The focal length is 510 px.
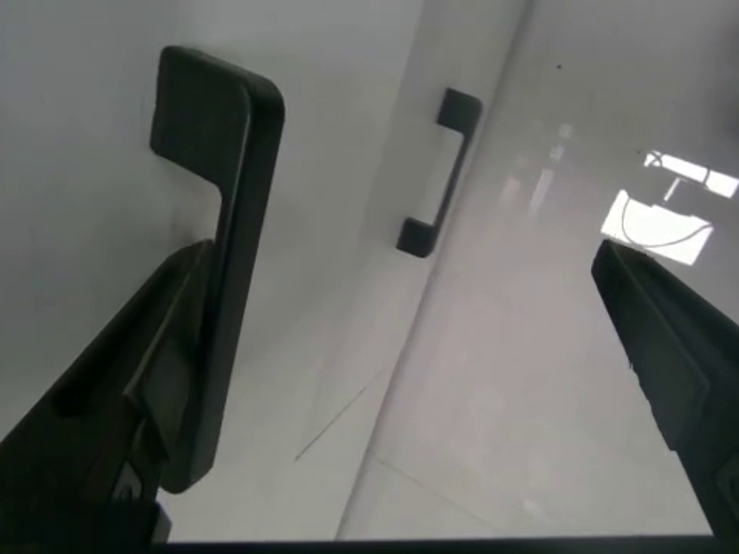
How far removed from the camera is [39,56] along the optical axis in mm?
87

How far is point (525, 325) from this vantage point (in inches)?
21.28

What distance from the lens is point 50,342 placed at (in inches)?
4.40

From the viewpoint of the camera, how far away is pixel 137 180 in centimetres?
11.6

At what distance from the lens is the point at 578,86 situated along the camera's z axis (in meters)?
0.459

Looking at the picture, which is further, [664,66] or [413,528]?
[413,528]

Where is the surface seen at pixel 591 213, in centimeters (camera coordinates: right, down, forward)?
(21.6, -6.2, 48.3)

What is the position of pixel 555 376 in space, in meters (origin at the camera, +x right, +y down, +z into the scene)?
(0.203, 0.108, 0.542)

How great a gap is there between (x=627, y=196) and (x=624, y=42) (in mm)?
134

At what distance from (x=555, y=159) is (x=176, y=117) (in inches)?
17.32

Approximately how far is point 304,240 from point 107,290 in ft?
0.308

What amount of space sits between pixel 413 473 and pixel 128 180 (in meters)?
0.628

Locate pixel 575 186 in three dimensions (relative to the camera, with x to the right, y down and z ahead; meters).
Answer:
(0.200, -0.087, 0.483)

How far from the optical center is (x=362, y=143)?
8.70 inches

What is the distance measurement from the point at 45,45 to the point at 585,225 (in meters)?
0.482

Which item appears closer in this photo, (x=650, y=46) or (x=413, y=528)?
(x=650, y=46)

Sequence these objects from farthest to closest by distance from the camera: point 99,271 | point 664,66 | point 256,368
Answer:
point 664,66
point 256,368
point 99,271

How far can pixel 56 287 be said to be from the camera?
10.7cm

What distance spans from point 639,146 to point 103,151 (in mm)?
466

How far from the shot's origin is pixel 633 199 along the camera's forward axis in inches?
18.25

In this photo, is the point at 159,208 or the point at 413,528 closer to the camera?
the point at 159,208

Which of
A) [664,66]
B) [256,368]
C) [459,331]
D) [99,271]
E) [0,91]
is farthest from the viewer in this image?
[459,331]

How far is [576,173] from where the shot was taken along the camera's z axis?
47.9cm
